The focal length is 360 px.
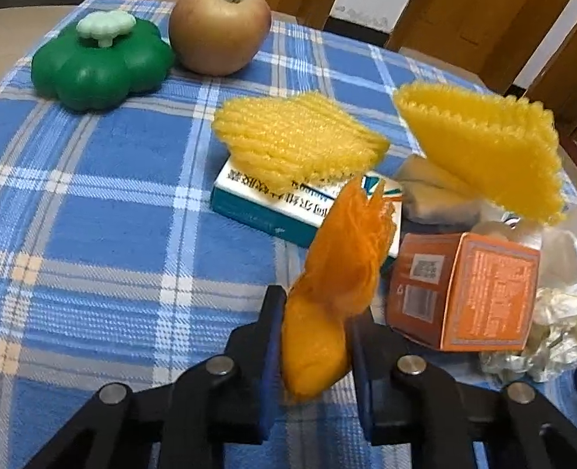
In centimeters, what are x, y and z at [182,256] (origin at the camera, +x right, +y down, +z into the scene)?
(-4.5, 1.0, 14.8)

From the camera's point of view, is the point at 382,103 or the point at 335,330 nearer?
the point at 335,330

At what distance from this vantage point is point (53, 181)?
5.75 inches

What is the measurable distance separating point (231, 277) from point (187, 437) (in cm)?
9.3

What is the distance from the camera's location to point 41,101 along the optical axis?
17.0 centimetres

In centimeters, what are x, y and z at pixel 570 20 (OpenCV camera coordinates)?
(173.6, -130.9, 140.3)

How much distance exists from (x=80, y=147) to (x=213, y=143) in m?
0.074

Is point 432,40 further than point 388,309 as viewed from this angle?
Yes

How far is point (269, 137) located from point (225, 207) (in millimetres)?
37

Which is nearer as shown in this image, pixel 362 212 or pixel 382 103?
pixel 362 212

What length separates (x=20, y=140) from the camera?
0.497 feet

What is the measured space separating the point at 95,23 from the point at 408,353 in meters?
0.227

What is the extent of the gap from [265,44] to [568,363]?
1.011 feet

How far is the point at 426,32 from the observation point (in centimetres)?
177.2

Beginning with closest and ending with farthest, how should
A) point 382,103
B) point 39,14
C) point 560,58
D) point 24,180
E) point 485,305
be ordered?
point 485,305
point 24,180
point 382,103
point 39,14
point 560,58

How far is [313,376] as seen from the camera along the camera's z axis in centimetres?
10.0

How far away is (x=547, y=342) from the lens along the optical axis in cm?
12.2

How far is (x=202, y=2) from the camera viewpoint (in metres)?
0.183

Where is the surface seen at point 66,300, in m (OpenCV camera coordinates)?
(-0.088, 0.027, 0.120)

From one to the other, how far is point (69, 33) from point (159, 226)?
0.152 metres

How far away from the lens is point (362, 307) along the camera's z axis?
0.336 feet

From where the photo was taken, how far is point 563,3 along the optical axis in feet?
4.246

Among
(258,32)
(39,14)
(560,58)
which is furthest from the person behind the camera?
(560,58)
